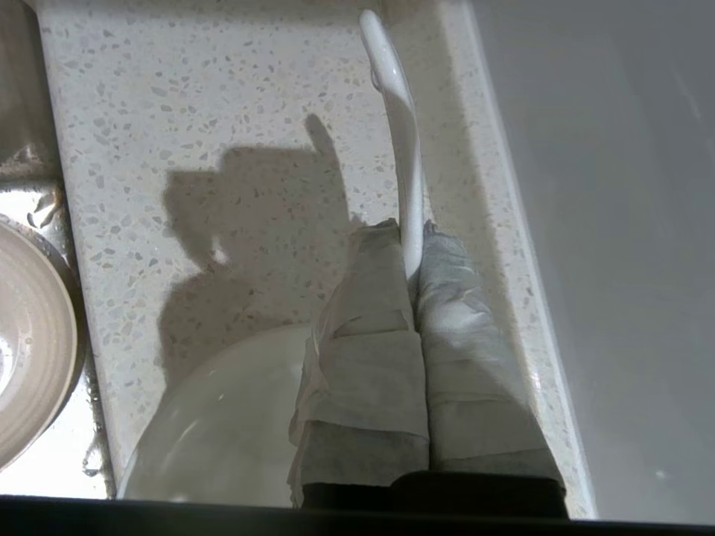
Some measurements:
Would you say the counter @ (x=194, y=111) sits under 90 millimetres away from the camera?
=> no
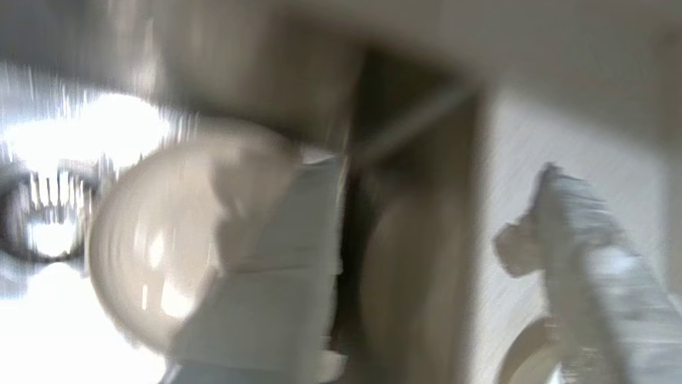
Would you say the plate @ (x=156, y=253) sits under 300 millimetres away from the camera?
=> no
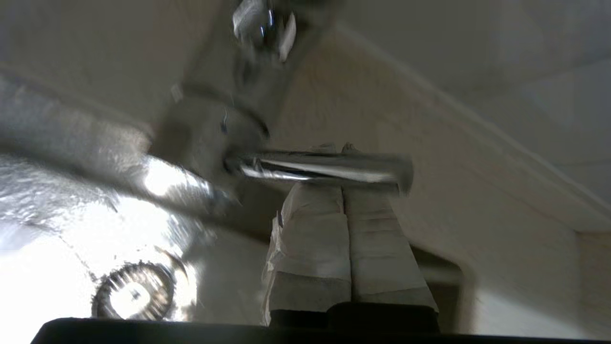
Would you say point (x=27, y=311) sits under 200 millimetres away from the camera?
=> no
